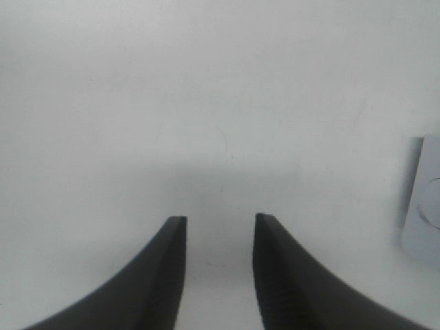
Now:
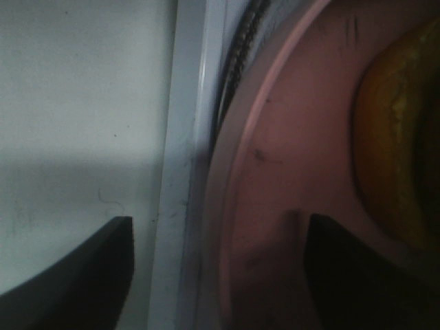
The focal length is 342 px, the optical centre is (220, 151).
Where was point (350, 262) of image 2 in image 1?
on the gripper
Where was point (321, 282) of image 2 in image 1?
on the gripper
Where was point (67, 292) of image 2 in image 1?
on the gripper
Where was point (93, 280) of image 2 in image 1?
on the gripper
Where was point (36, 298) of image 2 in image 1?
on the gripper
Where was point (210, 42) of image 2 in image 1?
out of view
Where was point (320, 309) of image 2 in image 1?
on the gripper
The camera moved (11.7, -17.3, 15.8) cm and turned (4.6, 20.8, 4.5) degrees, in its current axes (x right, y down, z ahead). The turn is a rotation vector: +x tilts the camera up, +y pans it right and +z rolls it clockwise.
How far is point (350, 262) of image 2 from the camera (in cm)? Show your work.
Match in image 1: it moves with the camera, so can't triangulate
Depth ≈ 8.9 cm
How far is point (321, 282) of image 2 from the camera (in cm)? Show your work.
Match in image 1: it moves with the camera, so can't triangulate
Depth ≈ 10.9 cm
